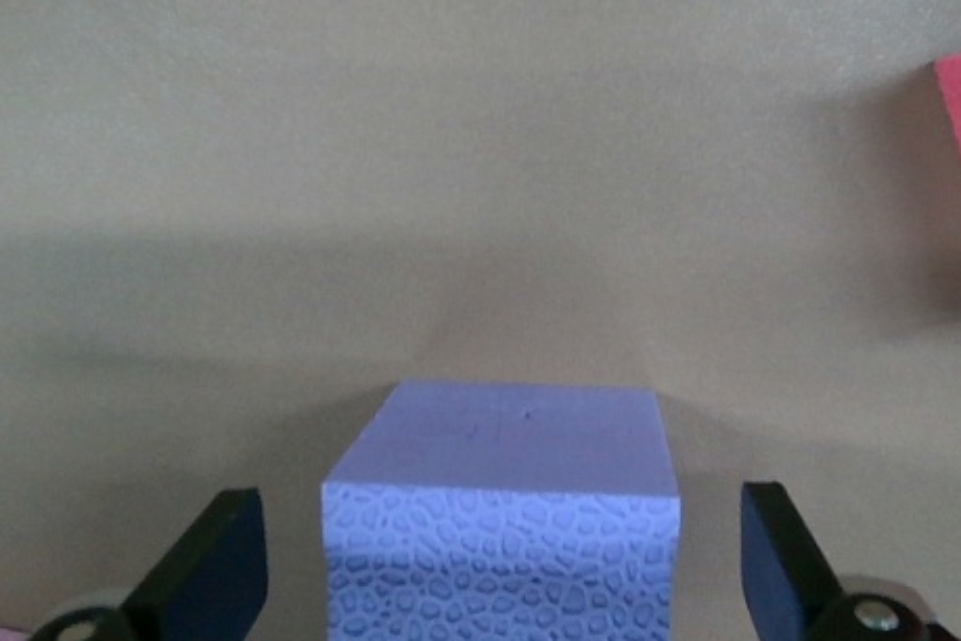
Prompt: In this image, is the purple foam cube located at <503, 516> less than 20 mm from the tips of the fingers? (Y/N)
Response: N

